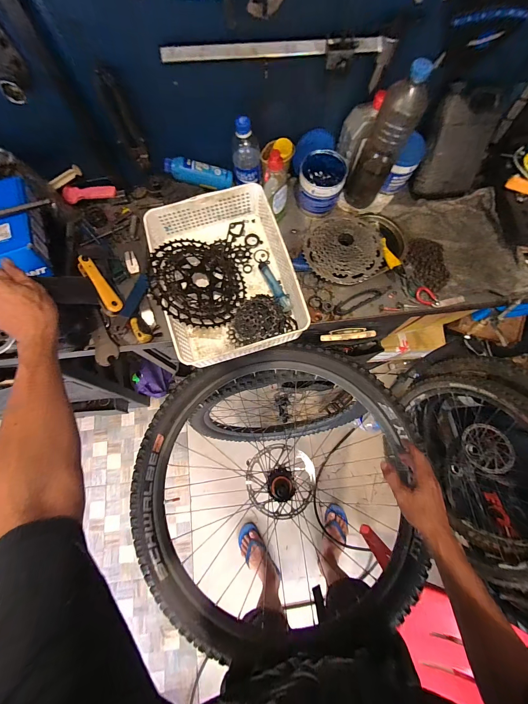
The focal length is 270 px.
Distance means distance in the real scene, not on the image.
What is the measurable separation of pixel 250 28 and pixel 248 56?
32 mm

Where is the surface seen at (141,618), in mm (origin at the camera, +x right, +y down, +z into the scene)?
(-512, 1114, 1140)

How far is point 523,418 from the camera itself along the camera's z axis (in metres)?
0.808

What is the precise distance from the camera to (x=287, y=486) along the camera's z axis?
61.5 cm

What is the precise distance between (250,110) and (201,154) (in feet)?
0.445

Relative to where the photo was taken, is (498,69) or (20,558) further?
(498,69)

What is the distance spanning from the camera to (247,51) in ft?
1.507

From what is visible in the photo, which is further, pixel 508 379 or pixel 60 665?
pixel 508 379

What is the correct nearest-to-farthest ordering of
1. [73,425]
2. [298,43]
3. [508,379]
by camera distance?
[73,425] → [298,43] → [508,379]

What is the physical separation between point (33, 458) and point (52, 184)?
0.631 metres

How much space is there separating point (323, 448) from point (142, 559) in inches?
36.42

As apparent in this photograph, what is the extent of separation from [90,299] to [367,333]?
0.650m

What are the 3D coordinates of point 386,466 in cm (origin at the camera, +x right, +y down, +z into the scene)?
(23.3, 21.7, 51.8)

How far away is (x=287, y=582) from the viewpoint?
1.100m

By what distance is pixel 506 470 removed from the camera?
97.7cm

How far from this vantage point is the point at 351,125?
0.570 metres

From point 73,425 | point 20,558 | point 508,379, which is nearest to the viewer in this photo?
point 20,558

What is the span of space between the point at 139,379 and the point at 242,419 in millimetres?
486

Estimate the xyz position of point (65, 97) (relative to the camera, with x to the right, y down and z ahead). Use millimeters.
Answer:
(-356, -456, 490)

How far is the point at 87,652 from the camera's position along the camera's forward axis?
0.236 meters

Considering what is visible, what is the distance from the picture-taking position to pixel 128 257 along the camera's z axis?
62.3 cm

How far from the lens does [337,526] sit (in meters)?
1.204

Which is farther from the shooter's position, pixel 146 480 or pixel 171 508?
pixel 171 508
